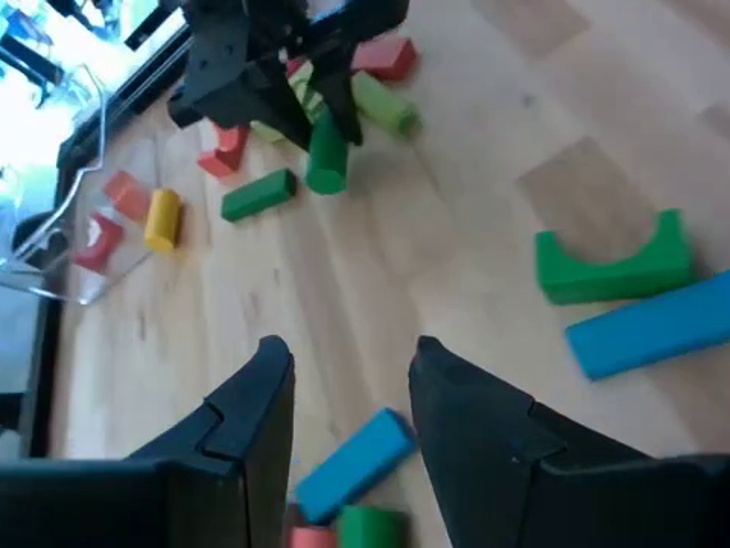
Splitting the image down the middle and listing items per half, on which half's list, right or left, does the blue block at (723, 309) appear?
right

Suppose the picture is shown in a mirror. Does the blue block at (723, 309) then appear on the left?
yes

Relative to the blue block at (723, 309), does the green cylinder at (327, 145) belong to the foreground or the background of the shot?
the background

Under the convention that brightness falls off with distance from the lens in a depth image, which object shows up more brightly, the blue block at (723, 309) or the green cylinder at (327, 145)?
the blue block

